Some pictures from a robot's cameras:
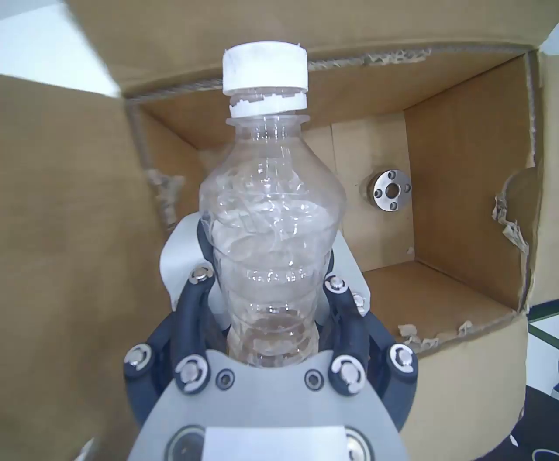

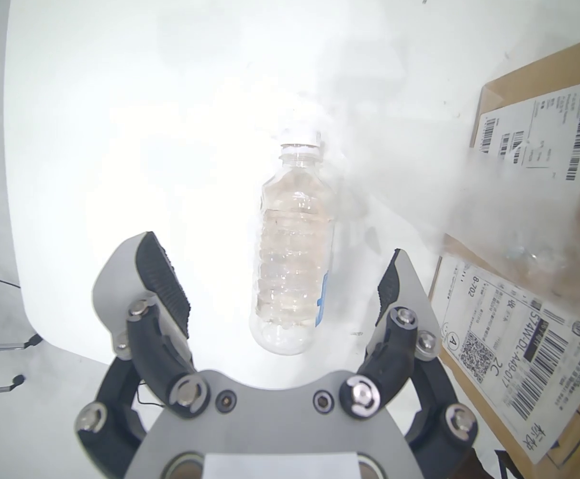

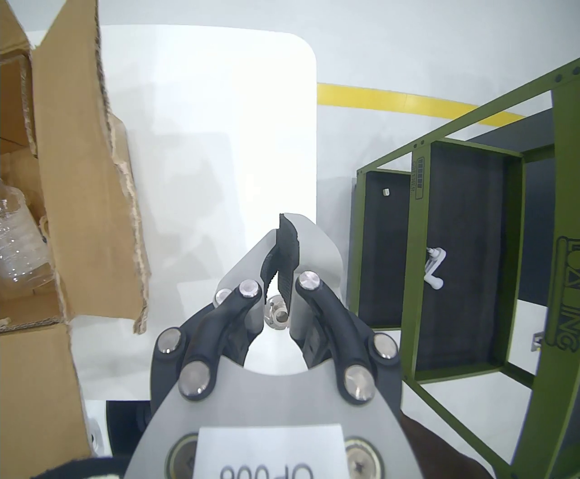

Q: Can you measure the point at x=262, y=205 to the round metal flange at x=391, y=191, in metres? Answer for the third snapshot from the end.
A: 0.246 metres
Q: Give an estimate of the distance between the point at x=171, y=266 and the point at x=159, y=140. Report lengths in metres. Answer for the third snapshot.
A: 0.192 metres
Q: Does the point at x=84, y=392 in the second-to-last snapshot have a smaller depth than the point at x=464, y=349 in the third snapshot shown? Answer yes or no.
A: No
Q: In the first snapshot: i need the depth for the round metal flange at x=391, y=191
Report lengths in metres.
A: 0.266 metres
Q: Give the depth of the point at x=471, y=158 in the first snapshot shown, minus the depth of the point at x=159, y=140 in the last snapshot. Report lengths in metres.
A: -0.126 metres
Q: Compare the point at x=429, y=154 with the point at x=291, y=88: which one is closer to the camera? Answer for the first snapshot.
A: The point at x=291, y=88
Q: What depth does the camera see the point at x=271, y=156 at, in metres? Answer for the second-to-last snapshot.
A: 0.208 metres
